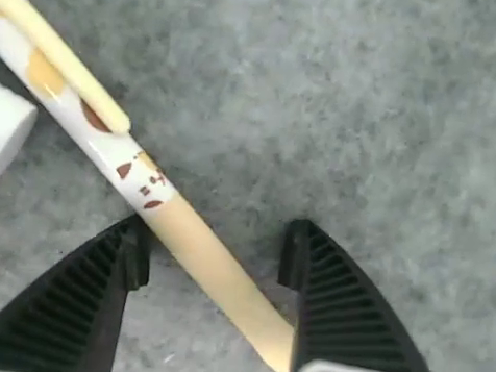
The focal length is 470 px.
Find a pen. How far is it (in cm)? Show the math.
Location: (4, 18)
Opposite edges: (93, 161), (128, 130)
Apparent size = sqrt((128 - 93)^2 + (161 - 130)^2) = 47 px
True size: about 1.1 cm
Distance from the camera = focal length * true size / apparent size = 470 * 1.1 / 47 = 11.0 cm
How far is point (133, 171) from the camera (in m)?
0.11
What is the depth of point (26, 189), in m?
0.12
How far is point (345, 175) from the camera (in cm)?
11.8
